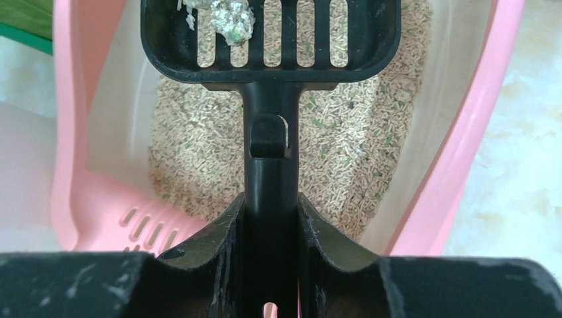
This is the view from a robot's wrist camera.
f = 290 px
For someone standing behind the camera and looking the same way, is the litter box at (458,152) to their left or right?
Right
In normalised coordinates running from -1 at the right edge to +1 at the left edge, is the litter box at (458,152)'s horizontal coordinate negative or positive?
Negative
